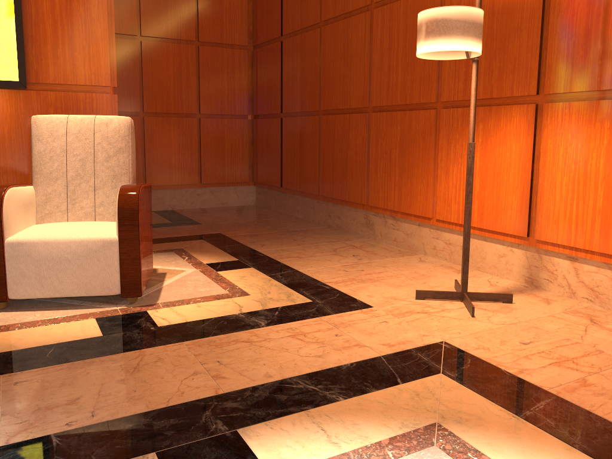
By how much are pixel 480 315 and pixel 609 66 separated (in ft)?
4.45

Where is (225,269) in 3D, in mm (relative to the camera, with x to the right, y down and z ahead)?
(-517, 395, 3403)

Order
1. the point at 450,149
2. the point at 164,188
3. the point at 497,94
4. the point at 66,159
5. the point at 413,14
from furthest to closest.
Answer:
1. the point at 164,188
2. the point at 413,14
3. the point at 450,149
4. the point at 497,94
5. the point at 66,159

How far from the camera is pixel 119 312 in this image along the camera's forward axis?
2.58m

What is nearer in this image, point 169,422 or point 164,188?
point 169,422

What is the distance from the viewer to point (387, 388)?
1822mm

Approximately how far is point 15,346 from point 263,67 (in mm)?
4477

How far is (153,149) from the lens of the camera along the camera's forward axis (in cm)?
583

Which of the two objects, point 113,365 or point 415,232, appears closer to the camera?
point 113,365

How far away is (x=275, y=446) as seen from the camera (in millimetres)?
1478

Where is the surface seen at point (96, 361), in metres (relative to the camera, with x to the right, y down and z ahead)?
(-0.80, 0.58, 2.02)

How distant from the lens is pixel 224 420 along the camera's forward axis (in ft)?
5.29

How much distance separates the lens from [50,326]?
2387 millimetres

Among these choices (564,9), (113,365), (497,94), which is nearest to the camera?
(113,365)

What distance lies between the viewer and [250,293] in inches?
115

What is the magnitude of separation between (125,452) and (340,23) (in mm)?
3947

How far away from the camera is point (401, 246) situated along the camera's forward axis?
411 centimetres

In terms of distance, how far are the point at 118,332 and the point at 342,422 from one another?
46.3 inches

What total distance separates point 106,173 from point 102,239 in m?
0.51

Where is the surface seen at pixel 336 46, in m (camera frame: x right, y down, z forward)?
(0.27, -1.42, 4.65)

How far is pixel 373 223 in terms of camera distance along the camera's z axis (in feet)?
14.5

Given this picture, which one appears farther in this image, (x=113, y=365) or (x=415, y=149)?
(x=415, y=149)

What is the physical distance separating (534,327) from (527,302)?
379 millimetres
